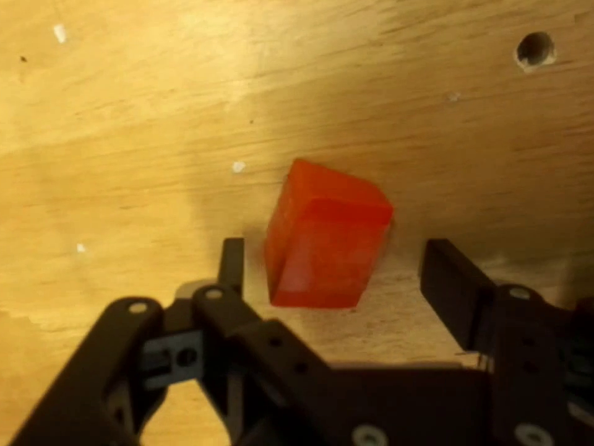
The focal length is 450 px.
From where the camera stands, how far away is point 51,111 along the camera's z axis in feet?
0.57

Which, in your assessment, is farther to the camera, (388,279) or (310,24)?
(388,279)

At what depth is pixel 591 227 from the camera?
161 mm

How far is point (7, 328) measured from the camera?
21.9 centimetres

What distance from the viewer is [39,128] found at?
0.578 feet

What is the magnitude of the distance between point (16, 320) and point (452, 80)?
221mm

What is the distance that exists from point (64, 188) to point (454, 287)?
15.6 cm

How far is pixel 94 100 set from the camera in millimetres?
169

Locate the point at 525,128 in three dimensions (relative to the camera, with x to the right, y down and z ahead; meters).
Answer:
(0.073, -0.030, 0.152)

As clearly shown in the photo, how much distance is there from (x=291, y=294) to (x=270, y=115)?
6.4 cm

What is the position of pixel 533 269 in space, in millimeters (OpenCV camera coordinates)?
(84, 17, 169)

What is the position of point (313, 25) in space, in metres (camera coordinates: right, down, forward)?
(0.005, -0.064, 0.149)

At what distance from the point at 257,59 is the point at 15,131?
10.6cm

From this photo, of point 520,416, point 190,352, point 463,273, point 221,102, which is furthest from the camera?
point 221,102

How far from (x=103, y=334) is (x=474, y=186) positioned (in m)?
0.13

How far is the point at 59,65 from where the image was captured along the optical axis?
0.543 ft

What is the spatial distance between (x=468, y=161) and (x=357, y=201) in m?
0.04

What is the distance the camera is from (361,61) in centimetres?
15.1

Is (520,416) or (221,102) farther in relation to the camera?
(221,102)

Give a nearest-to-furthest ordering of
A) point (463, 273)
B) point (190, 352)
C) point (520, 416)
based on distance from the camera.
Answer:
1. point (520, 416)
2. point (190, 352)
3. point (463, 273)

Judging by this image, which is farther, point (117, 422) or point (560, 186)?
point (560, 186)

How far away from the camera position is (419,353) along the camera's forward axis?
188mm

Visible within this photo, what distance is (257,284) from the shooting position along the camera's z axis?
0.19 metres
